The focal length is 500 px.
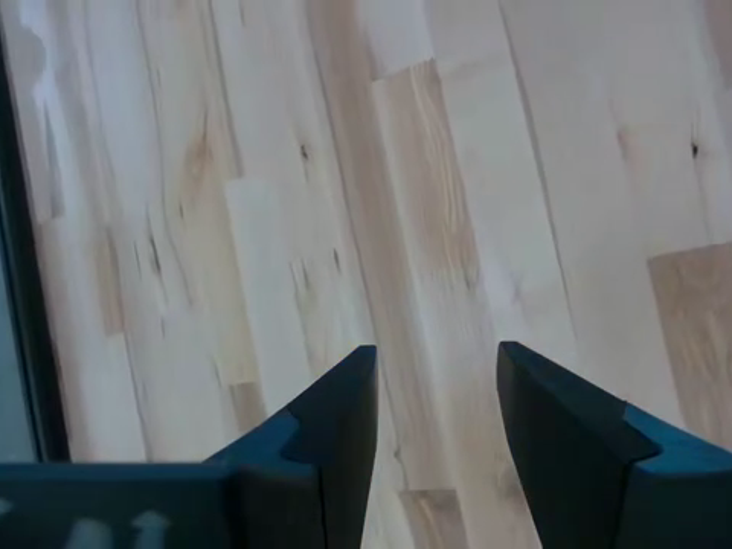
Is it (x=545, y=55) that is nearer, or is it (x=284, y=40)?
(x=545, y=55)

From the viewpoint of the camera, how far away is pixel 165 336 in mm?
403

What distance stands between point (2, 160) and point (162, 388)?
268mm

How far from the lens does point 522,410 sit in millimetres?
88

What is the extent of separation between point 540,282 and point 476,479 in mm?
126

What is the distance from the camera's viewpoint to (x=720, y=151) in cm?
23.8

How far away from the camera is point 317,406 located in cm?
7.5

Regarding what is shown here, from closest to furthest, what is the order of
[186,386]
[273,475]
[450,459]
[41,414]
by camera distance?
[273,475] < [450,459] < [186,386] < [41,414]

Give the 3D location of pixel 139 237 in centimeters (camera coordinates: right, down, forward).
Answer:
(-18.5, -3.0, 41.3)

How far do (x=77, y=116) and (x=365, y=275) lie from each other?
0.311 metres

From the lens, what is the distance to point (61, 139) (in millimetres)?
452

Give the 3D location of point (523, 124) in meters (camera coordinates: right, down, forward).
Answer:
(0.091, -0.086, 0.279)

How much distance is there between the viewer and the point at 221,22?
37.2 cm

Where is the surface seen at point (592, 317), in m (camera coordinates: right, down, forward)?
(0.125, 0.024, 0.265)

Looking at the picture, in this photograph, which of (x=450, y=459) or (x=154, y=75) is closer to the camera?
(x=450, y=459)

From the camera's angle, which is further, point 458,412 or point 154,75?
point 154,75

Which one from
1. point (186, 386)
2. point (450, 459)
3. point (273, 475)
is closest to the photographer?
point (273, 475)

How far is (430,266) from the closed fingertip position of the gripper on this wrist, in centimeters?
20.0

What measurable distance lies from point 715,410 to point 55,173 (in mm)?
531

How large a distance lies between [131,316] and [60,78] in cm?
22.6

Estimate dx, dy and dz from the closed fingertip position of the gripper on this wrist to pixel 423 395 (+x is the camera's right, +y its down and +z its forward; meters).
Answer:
(0.021, 0.056, 0.200)

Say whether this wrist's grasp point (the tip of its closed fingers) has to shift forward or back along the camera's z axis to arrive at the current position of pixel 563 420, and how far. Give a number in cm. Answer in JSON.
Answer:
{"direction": "back", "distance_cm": 3.7}

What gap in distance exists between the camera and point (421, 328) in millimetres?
309

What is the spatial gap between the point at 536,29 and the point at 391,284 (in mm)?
171

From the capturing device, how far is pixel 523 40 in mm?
278

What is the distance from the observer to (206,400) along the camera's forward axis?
0.386 m

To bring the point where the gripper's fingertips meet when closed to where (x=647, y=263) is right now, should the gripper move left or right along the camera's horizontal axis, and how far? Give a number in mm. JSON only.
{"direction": "right", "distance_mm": 133}
